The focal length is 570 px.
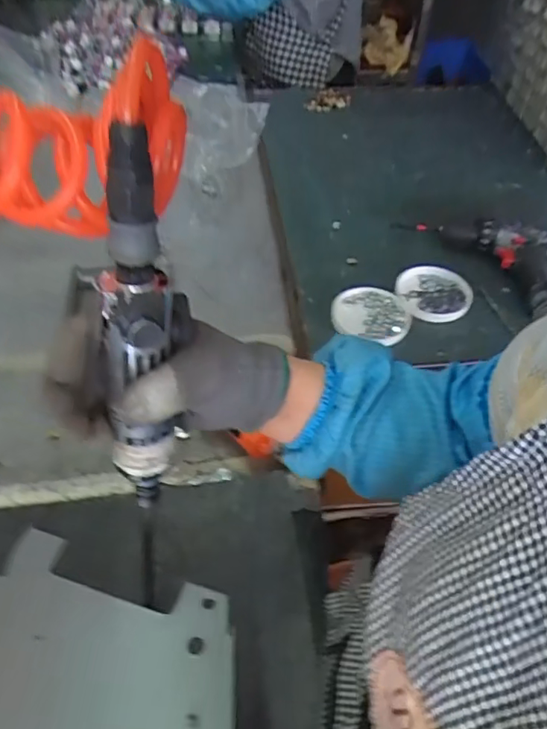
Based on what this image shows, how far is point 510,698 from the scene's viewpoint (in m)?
0.215

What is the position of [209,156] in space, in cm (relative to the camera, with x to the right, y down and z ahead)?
(-12.8, -41.2, 112.3)

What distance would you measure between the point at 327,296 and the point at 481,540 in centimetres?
60.9

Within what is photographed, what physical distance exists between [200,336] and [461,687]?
21.8 cm

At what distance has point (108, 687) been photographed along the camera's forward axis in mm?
341

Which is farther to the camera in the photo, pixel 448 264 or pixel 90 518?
pixel 448 264

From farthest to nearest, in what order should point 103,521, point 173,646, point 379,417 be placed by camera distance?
point 103,521 > point 379,417 > point 173,646

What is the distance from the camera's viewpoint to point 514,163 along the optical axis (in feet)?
3.827

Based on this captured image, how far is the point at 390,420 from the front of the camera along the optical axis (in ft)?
1.334

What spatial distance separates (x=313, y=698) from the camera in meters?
0.481

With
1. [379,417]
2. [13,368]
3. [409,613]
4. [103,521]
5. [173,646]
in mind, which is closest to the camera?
[409,613]

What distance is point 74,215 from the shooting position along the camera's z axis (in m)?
0.302

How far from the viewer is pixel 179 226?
882 millimetres

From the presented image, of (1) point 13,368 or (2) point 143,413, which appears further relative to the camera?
(1) point 13,368

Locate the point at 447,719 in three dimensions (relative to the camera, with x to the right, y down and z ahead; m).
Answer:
(0.072, 0.147, 0.234)

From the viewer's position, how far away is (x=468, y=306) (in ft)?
2.583

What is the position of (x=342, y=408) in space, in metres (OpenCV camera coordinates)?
(0.046, 0.030, 0.378)

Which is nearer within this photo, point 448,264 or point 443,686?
point 443,686

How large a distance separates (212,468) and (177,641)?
26.6 centimetres

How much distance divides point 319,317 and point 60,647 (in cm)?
55.8

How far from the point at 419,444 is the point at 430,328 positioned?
0.393 metres

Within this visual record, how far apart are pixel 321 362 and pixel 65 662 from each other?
0.837 ft

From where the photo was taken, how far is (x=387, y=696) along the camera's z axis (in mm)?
292
